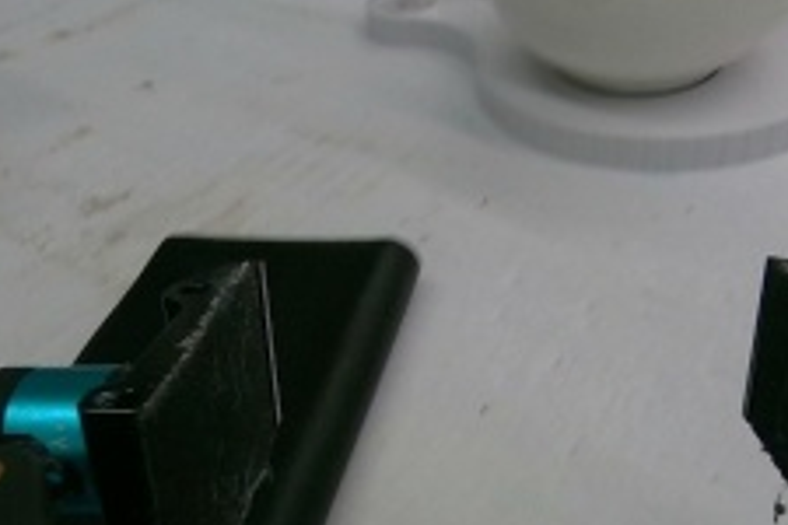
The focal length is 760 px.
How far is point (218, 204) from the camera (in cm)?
31.7
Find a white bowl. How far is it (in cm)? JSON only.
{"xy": [639, 8], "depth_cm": 26.9}
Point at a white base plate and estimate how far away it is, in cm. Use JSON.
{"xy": [765, 106], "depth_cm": 30.4}
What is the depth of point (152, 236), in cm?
30.6
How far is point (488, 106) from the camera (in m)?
0.343
